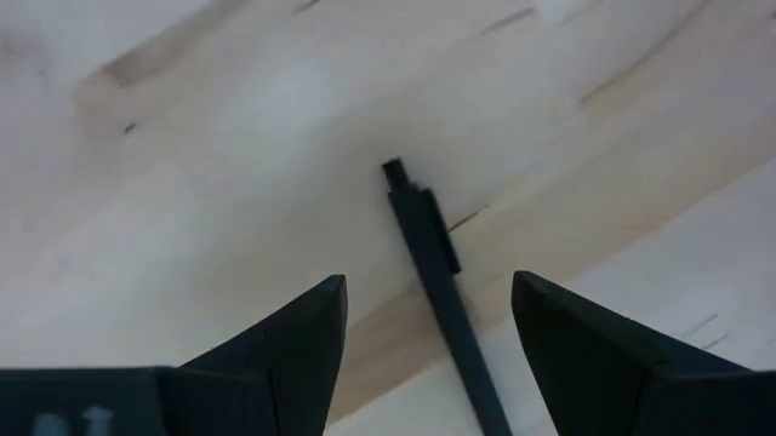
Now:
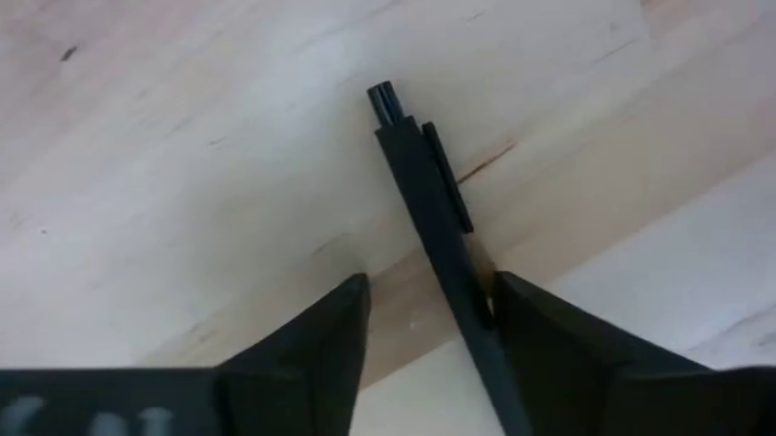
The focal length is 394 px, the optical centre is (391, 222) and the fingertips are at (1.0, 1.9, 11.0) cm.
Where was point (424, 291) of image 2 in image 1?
[418, 320]
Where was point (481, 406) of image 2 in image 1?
[467, 423]
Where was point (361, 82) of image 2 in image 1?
[370, 155]
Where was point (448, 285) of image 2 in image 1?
[438, 315]
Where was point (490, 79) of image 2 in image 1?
[469, 156]
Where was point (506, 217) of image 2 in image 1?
[483, 261]
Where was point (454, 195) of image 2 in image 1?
[446, 243]
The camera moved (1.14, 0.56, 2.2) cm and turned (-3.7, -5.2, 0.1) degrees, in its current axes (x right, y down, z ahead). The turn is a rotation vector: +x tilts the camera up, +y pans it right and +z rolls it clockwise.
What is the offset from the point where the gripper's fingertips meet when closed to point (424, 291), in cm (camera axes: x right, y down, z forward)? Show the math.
Match in image 1: (418, 320)
Lens distortion: small
With the camera's turn undone = (418, 320) rotated by (3.7, 5.2, -0.1) degrees = (454, 294)
Parallax in x = 454 - 424 = 30 px
Pixels from centre = 454 - 391 = 63 px
Depth = (focal length * move right - pixels from centre * move ahead) / parallax = (394 * 1.14 - 63 * 2.2) / 30 = (449.16 - 138.6) / 30 = 310.56 / 30 = 10.4 cm
Right of the camera = (x - centre x) * depth / focal length = (424 - 391) * 10.4 / 394 = 0.9 cm
Down from the camera = (y - centre y) * depth / focal length = (291 - 222) * 10.4 / 394 = 1.8 cm
From the fingertips = (right, down, depth) - fingertips = (0.9, 1.8, 10.4) - (1.0, 1.9, 11.0) = (-0.1, -0.1, -0.6) cm
Would closing now pinch that exact spot? yes
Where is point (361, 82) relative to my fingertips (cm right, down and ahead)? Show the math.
Match in image 1: (370, 155)
Lens distortion: small
With the camera's turn undone = (370, 155) rotated by (3.7, 5.2, -0.1) degrees = (406, 129)
Parallax in y = 129 - 82 = 47 px
Pixels from centre = 129 - 222 = -93 px
Depth = (focal length * move down - pixels from centre * move ahead) / parallax = (394 * 0.56 - (-93) * 2.2) / 47 = (220.64 - (-204.6)) / 47 = 425.24 / 47 = 9.0 cm
Right of the camera = (x - centre x) * depth / focal length = (361 - 391) * 9.0 / 394 = -0.7 cm
Down from the camera = (y - centre y) * depth / focal length = (82 - 222) * 9.0 / 394 = -3.2 cm
From the fingertips = (right, down, depth) - fingertips = (-0.7, -3.2, 9.0) - (1.0, 1.9, 11.0) = (-1.7, -5.1, -2.0) cm
Would closing now pinch that exact spot? no
